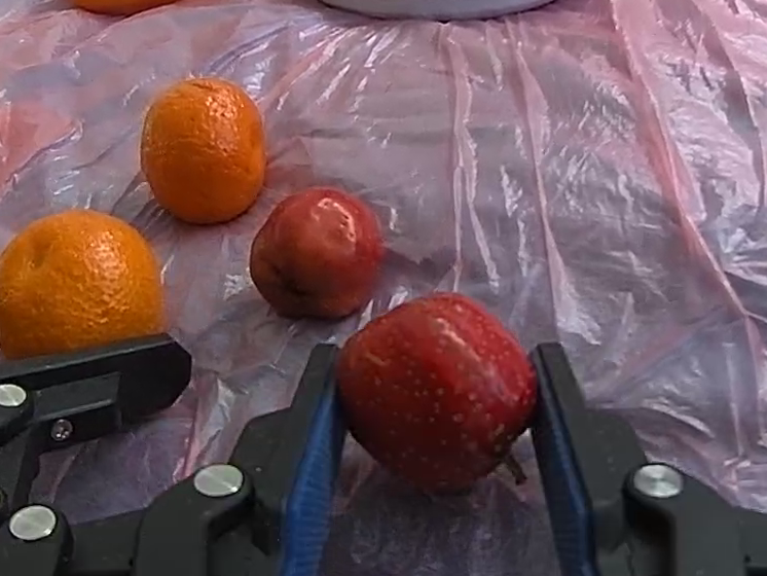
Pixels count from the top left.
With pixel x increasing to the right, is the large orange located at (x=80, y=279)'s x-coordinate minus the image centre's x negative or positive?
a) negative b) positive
a
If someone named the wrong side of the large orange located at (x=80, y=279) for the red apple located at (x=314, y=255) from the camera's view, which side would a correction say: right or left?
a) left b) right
b
